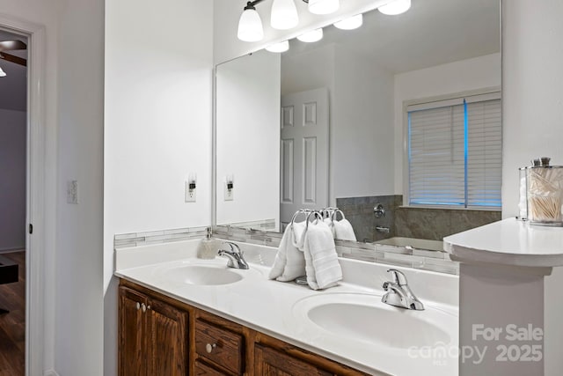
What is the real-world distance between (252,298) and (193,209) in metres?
0.86

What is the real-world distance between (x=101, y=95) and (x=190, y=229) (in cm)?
80

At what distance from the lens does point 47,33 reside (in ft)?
6.90

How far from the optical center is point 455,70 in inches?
49.8

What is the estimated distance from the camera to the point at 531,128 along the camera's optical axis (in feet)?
3.51

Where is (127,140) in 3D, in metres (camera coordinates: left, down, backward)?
(0.74, -0.23, -1.74)

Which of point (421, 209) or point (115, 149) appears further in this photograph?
point (115, 149)

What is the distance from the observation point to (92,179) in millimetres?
1756

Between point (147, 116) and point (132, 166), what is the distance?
0.86 feet

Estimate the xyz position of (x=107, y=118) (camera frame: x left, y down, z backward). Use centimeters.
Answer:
(80, -32, -168)

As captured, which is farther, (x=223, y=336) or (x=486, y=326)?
(x=223, y=336)

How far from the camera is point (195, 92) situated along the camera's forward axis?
2.01 m

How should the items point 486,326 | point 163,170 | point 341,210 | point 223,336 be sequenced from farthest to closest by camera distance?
point 163,170 > point 341,210 > point 223,336 > point 486,326

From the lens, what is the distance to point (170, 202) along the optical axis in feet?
6.26

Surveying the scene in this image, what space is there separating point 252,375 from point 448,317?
605 millimetres

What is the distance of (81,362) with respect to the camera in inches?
73.9

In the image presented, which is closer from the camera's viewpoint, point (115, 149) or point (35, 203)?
point (115, 149)

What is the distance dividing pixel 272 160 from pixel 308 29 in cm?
64

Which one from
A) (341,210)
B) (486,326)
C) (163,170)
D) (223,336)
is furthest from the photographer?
(163,170)

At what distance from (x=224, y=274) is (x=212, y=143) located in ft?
2.47

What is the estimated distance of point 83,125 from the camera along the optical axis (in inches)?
72.8

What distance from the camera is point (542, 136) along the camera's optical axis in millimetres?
1043

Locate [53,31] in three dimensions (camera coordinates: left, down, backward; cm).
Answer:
(132, -91, -212)
